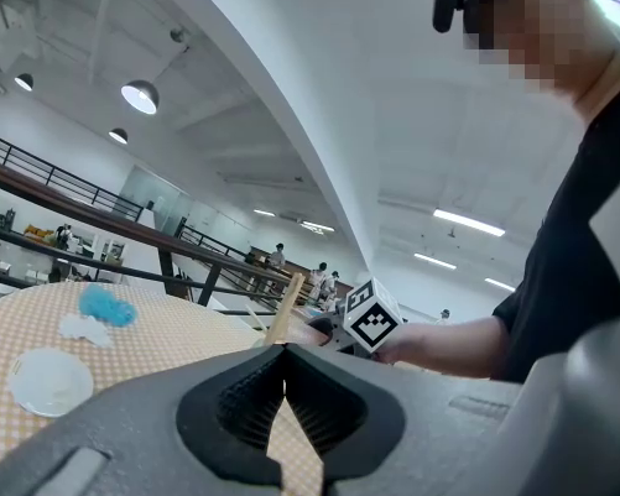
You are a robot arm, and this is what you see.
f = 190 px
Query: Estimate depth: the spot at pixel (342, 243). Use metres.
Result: The camera is 6.45 m from the spot at pixel (342, 243).
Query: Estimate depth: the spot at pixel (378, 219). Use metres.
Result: The camera is 5.04 m from the spot at pixel (378, 219).
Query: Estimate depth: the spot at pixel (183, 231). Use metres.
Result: The camera is 5.75 m from the spot at pixel (183, 231).
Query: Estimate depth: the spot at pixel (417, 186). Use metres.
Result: The camera is 3.47 m from the spot at pixel (417, 186).
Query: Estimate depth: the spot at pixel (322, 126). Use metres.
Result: The camera is 1.59 m from the spot at pixel (322, 126).
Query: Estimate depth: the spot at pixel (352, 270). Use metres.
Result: The camera is 6.25 m from the spot at pixel (352, 270).
